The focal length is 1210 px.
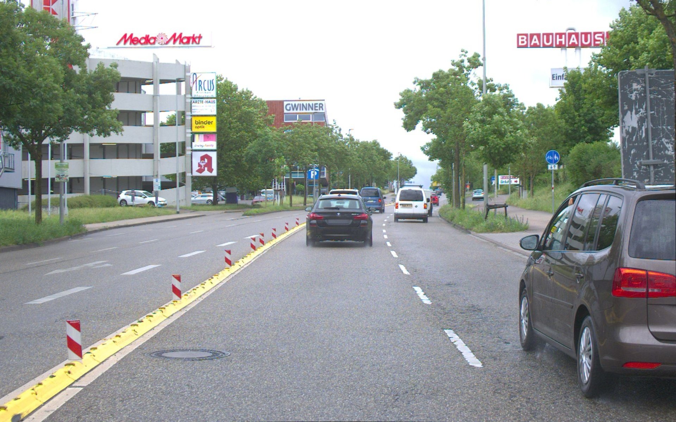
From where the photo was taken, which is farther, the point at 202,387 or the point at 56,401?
the point at 202,387

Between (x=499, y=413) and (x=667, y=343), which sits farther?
(x=499, y=413)

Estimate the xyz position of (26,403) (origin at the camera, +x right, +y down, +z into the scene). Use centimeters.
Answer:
(-209, 132, 817)

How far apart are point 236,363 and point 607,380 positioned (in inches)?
145

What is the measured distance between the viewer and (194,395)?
9.14m

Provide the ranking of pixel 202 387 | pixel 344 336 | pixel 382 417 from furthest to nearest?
pixel 344 336, pixel 202 387, pixel 382 417

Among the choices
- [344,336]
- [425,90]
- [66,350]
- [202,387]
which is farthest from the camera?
[425,90]

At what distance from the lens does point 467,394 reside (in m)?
9.21

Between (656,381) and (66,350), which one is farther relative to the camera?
(66,350)

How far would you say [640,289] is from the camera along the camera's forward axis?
25.4 ft

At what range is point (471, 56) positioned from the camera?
74.9 m

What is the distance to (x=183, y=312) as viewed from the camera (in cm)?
1546

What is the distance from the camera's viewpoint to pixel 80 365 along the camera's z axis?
1007 centimetres

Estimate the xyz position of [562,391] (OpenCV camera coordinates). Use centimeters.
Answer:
(177, 143, 943)

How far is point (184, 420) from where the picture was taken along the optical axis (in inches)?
319

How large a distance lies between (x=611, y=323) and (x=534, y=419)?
0.92 m

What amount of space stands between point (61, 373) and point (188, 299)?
589 cm

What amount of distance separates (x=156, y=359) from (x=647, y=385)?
4911mm

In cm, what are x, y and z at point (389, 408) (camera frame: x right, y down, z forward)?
(39, 144, 862)

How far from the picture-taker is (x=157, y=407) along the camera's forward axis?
8558 millimetres

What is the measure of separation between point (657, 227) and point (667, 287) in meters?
0.44

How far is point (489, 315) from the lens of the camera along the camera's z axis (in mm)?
15179

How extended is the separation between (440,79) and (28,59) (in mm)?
42586
